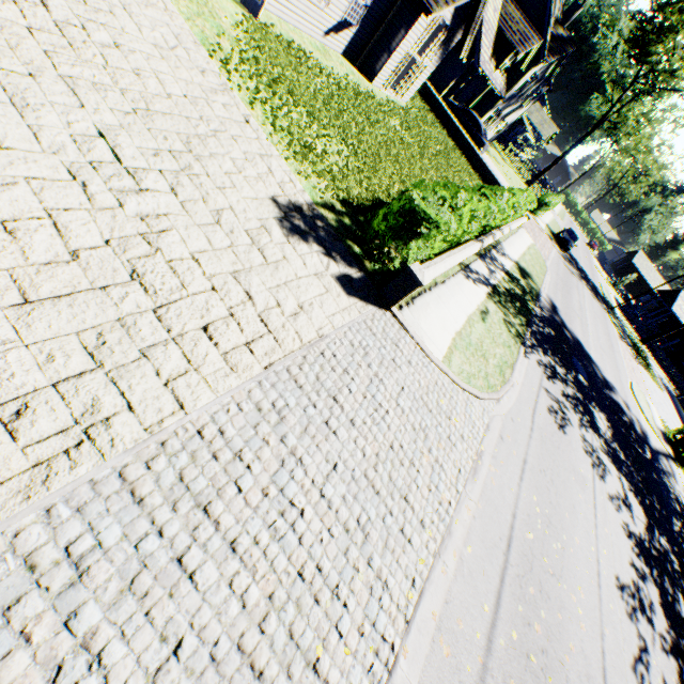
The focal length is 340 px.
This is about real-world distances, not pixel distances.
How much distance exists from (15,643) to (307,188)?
7.22 m

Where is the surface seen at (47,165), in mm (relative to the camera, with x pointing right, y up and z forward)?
(-3181, 1911, 3695)

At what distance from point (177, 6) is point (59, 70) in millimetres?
4591

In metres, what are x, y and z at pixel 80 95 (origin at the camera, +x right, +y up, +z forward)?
(-3.39, 3.20, 4.44)

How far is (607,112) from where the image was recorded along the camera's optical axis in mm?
38500

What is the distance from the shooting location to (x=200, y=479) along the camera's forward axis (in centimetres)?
317

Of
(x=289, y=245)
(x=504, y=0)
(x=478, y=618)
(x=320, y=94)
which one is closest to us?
(x=478, y=618)

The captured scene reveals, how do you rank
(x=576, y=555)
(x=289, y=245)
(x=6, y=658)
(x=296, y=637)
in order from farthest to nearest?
(x=576, y=555)
(x=289, y=245)
(x=296, y=637)
(x=6, y=658)

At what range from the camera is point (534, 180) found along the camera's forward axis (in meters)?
44.4

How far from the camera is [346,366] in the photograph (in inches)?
206

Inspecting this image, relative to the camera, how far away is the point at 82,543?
8.12 feet

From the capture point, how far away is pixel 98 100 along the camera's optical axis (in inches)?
181

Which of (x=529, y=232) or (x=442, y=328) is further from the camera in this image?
(x=529, y=232)

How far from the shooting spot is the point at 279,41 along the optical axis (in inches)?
399

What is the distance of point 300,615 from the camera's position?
3.11 metres

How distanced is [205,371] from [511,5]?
1342 inches

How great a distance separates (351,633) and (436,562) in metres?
1.64

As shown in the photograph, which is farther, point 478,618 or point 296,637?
point 478,618

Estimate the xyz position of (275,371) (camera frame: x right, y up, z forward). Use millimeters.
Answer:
(-847, -373, 4336)

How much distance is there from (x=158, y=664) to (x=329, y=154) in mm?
9412

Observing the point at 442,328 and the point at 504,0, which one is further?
the point at 504,0

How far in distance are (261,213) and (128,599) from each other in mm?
5157

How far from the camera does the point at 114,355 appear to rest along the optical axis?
3.22 m
